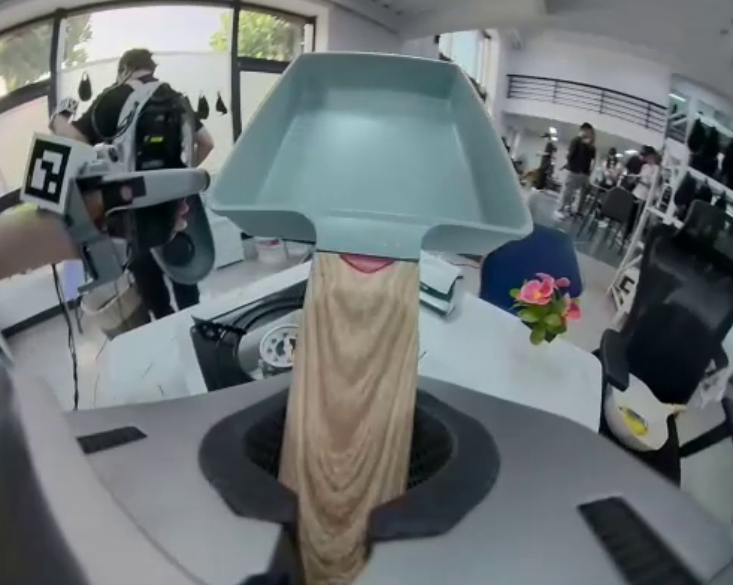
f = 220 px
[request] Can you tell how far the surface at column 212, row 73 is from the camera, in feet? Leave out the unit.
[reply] 4.4
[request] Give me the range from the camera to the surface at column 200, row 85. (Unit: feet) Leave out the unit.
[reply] 4.4
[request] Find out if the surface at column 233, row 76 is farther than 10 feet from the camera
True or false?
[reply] False.
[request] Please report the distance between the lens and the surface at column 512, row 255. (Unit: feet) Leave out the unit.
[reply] 2.9
